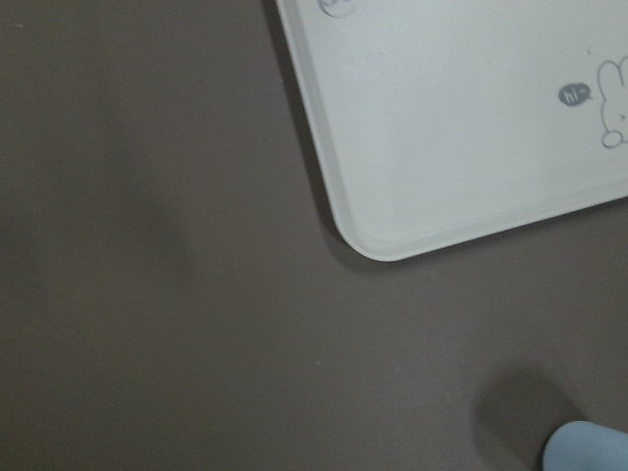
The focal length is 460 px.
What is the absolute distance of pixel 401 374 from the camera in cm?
30.3

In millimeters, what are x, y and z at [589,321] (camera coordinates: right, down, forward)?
(202, 61, 334)

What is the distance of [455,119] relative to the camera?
1.024ft

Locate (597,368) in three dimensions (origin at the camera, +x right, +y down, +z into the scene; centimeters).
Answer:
(20.8, 9.6, 33.5)

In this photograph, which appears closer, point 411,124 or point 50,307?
point 50,307

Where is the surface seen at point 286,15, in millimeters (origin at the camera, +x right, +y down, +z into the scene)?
(-18, -140, 287)

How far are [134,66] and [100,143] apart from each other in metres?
0.050

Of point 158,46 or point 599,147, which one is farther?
point 599,147

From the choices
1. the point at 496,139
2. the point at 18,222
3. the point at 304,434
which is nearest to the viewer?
the point at 18,222

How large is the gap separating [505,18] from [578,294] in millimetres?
205

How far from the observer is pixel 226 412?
0.913ft

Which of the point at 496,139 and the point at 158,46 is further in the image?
the point at 496,139

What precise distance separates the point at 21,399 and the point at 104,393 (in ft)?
0.144

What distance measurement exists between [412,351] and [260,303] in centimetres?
10.7

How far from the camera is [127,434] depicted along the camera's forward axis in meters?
0.266

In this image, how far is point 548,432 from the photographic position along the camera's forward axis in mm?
325

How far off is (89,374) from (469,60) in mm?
314

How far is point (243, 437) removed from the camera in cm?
28.0

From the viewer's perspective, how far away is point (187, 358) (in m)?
0.274

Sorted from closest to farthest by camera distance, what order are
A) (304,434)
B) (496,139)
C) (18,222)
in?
(18,222) → (304,434) → (496,139)

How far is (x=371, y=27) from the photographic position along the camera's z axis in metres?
0.299

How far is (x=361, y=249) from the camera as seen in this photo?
286mm

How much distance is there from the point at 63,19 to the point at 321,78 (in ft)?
0.505
